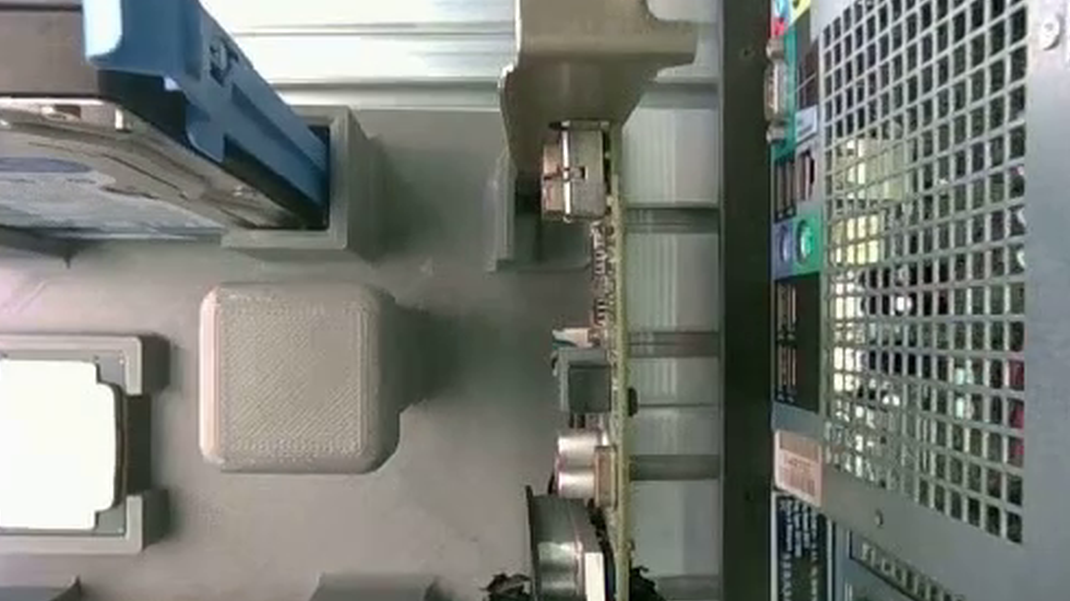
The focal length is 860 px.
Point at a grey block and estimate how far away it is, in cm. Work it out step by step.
Pixel: (304, 361)
Edges: (201, 378), (409, 378)
Size in the image = 409 - 201 = 208 px
Actual size ≈ 3.2 cm
Depth = focal length · actual size / size in the image = 860 · 3.2 / 208 = 13.2 cm
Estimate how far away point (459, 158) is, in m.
0.269
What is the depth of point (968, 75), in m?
0.151
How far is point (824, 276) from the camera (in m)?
0.221
